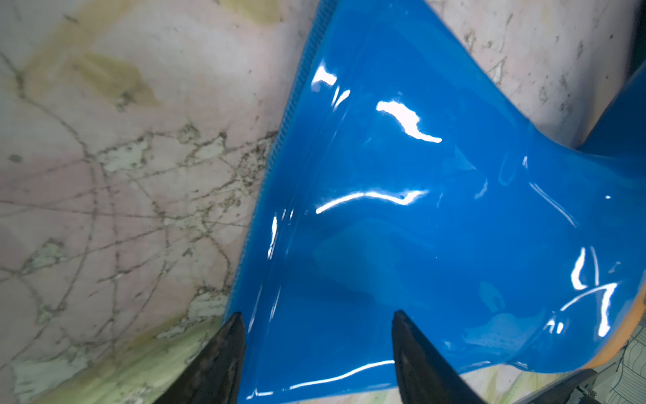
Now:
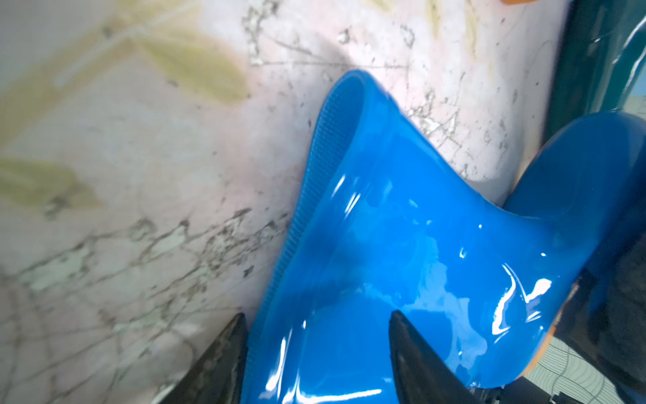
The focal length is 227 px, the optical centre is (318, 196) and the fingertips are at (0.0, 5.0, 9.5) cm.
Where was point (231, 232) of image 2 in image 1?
[263, 151]
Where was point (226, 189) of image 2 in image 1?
[260, 108]
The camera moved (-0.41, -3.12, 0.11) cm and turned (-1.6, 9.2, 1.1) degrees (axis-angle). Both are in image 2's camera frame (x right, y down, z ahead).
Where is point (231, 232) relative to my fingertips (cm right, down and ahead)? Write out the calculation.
In image 1: (263, 151)
Lens distortion: small
Corrected for the turn = (263, 151) rotated by (1.6, -9.2, -1.1) degrees = (221, 143)
Shift in y = 143 - 232 = -89 px
Pixels from centre = 143 - 196 = -53 px
Depth = (focal length × move down - pixels from centre × move ahead) / shift = (227 × (-3.12) - (-53) × 0.11) / (-89) = (-708.24 - (-5.83)) / (-89) = -702.41 / (-89) = 7.9 cm
Right of the camera ≈ -3.0 cm
Down from the camera ≈ 1.1 cm
Offset = (right, down, depth) - fingertips = (-3.0, 1.1, 7.9) - (0.0, 5.0, 9.5) = (-3.0, -3.9, -1.6) cm
Between the fingers? no
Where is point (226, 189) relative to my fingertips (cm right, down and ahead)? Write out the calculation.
In image 1: (260, 108)
Lens distortion: small
Corrected for the turn = (260, 108) rotated by (1.6, -9.2, -1.1) degrees = (216, 97)
Shift in y = 97 - 189 = -92 px
Pixels from centre = 97 - 196 = -99 px
Depth = (focal length × move down - pixels from centre × move ahead) / shift = (227 × (-3.12) - (-99) × 0.11) / (-92) = (-708.24 - (-10.89)) / (-92) = -697.35 / (-92) = 7.6 cm
Right of the camera = (x - centre x) × depth / focal length = (226 - 318) × 7.6 / 227 = -3.1 cm
Down from the camera = (y - centre y) × depth / focal length = (189 - 196) × 7.6 / 227 = -0.2 cm
Offset = (right, down, depth) - fingertips = (-3.1, -0.2, 7.6) - (0.0, 5.0, 9.5) = (-3.1, -5.2, -1.9) cm
Between the fingers? no
